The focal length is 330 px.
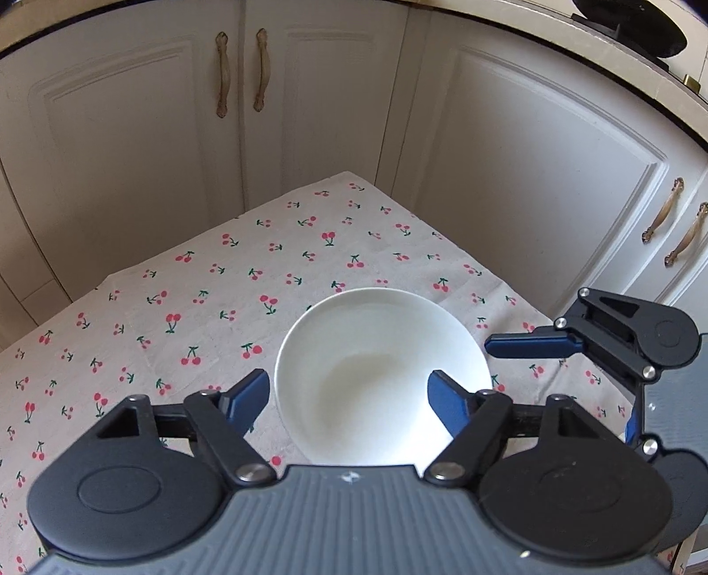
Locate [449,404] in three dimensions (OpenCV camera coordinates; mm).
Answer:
(37, 40, 115)

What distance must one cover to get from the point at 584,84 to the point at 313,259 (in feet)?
1.73

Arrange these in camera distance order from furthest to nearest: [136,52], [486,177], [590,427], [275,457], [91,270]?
[486,177] → [91,270] → [136,52] → [275,457] → [590,427]

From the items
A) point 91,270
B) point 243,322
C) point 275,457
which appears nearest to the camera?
point 275,457

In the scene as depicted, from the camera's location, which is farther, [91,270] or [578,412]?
[91,270]

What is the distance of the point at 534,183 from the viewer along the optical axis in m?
0.53

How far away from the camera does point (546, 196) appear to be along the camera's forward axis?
527 millimetres

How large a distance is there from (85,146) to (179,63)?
0.559ft

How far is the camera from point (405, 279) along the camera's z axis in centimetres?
26.8

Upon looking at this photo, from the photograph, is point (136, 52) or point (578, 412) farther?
point (136, 52)

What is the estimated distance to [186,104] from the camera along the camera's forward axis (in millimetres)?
377

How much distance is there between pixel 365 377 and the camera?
0.17 meters

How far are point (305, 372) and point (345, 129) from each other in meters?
0.62

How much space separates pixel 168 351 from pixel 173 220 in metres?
0.39

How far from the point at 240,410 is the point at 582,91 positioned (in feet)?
2.04

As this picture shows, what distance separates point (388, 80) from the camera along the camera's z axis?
0.61 meters

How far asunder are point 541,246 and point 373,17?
56.3 centimetres

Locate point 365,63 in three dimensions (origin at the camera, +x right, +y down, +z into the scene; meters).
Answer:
(0.030, -0.467, 0.536)

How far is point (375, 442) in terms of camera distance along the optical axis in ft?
0.51

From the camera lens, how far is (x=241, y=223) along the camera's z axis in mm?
287

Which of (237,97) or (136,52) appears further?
(237,97)

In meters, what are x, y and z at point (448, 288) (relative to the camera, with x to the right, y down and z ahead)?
(0.081, -0.008, 0.266)

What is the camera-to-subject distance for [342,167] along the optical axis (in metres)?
0.72
